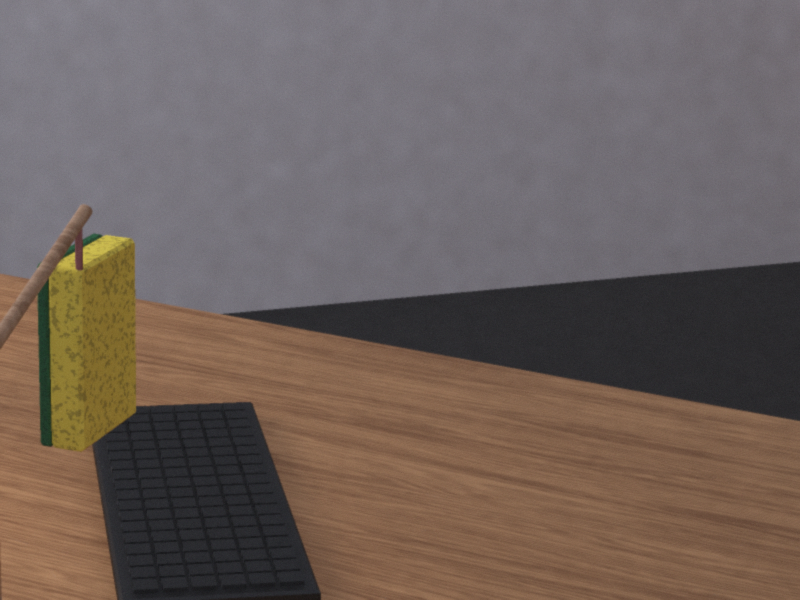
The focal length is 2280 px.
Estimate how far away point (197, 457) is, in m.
1.691
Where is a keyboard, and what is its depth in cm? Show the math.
Location: (198, 508)
Edge pixels: (105, 522), (284, 493)
Span in pixels = sqrt((284 - 105)^2 + (522 - 493)^2) = 181 px
Real span: about 13.4 cm
Distance = focal length * real span / span in pixels = 2280 * 13.4 / 181 = 168.8 cm
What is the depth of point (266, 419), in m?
1.818
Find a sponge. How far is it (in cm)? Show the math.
Location: (87, 344)
Edge pixels: (85, 238), (88, 446)
Span in pixels = sqrt((88 - 85)^2 + (446 - 238)^2) = 208 px
Real span: about 10.6 cm
Distance = focal length * real span / span in pixels = 2280 * 10.6 / 208 = 116.2 cm
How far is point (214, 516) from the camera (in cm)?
158.7
